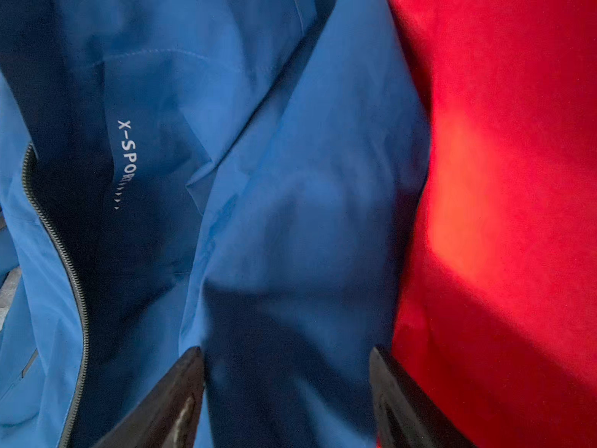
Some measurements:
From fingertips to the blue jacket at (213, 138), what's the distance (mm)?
About 130 millimetres from the blue jacket at (213, 138).

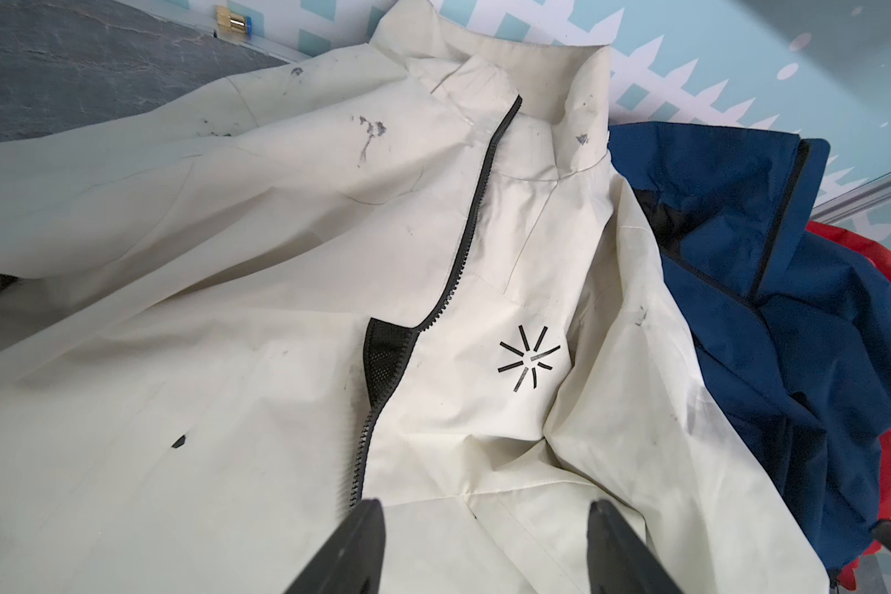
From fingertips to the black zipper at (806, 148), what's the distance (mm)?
About 416 millimetres from the black zipper at (806, 148).

